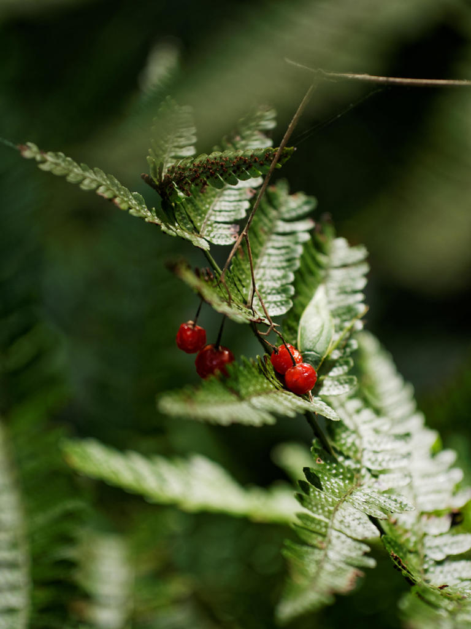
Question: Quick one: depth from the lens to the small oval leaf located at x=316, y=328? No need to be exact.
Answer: 20 centimetres

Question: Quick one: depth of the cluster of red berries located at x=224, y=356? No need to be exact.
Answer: 21 centimetres

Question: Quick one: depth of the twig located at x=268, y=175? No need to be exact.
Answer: 18 centimetres

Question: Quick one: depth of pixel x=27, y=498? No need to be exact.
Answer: 28 centimetres

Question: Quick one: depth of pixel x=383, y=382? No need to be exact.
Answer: 26 centimetres

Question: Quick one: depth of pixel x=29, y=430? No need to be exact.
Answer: 30 centimetres

